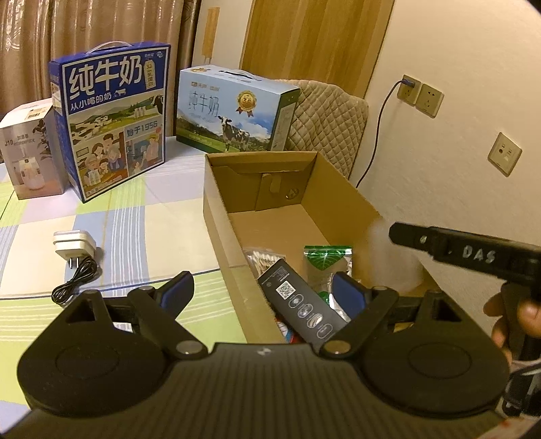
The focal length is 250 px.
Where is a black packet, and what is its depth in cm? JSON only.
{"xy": [305, 311], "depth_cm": 24.6}
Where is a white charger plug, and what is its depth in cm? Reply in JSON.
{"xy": [72, 244], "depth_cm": 28.7}
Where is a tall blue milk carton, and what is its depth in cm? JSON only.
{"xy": [110, 96], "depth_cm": 34.9}
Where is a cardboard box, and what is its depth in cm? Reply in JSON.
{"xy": [226, 110], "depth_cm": 53.7}
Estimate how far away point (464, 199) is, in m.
0.567
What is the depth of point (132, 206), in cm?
44.1
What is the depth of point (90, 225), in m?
0.381
